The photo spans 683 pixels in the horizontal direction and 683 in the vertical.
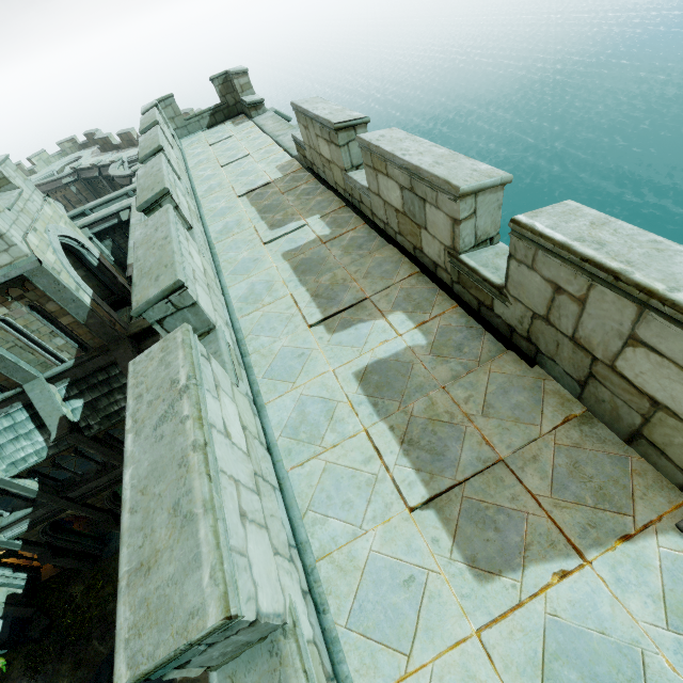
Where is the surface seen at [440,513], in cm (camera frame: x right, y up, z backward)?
(82, -142, -282)

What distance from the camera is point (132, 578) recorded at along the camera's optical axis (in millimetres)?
1812

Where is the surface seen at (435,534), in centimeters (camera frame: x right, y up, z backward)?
(76, -154, -274)

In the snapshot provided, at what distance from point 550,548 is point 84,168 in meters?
46.5

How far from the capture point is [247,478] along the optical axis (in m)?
2.55

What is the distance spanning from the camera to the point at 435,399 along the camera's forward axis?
3449mm

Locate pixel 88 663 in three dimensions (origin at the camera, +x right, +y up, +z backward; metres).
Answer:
(-11.97, -15.19, -16.12)

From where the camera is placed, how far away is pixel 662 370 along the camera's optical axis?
2.19 meters

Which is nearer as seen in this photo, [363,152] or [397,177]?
[397,177]

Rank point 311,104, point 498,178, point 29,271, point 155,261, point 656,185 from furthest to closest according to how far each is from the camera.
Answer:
point 656,185, point 29,271, point 311,104, point 155,261, point 498,178

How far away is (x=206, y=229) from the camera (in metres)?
7.31

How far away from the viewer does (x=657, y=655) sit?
204 centimetres

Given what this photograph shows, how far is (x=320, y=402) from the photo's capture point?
378 centimetres

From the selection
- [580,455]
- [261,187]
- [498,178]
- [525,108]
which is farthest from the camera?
[525,108]

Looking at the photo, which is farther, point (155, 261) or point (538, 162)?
point (538, 162)

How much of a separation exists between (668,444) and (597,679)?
5.10 feet

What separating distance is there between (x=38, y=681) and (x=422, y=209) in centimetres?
2596

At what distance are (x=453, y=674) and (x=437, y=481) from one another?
3.95 ft

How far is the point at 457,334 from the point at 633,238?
1.81m

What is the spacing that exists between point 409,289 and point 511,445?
236 centimetres

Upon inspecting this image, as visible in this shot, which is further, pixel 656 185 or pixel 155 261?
pixel 656 185

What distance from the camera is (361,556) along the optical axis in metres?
2.74

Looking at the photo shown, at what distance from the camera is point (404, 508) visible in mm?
2900
